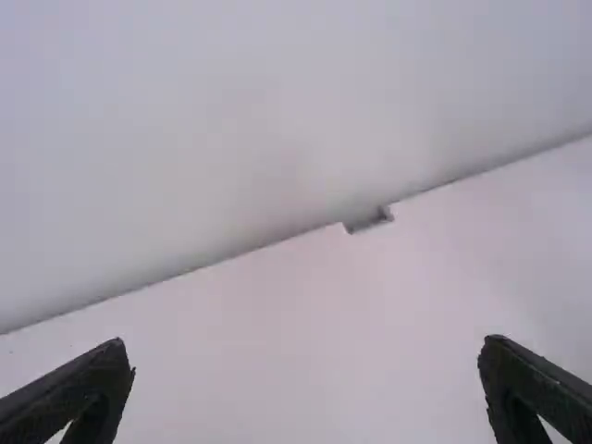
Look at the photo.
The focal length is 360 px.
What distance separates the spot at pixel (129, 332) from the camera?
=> That's 425 mm.
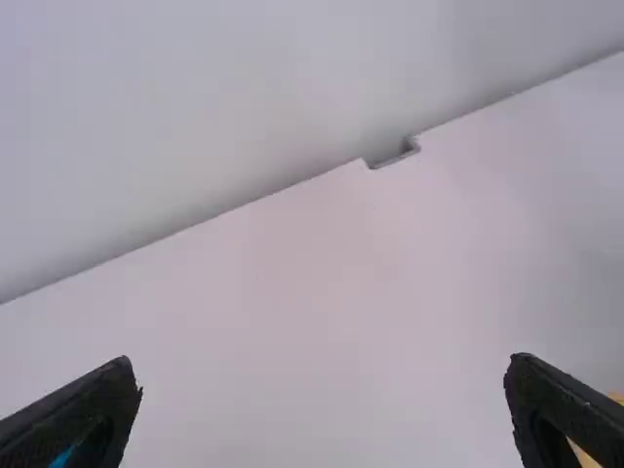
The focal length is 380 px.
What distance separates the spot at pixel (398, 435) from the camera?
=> That's 266 mm.
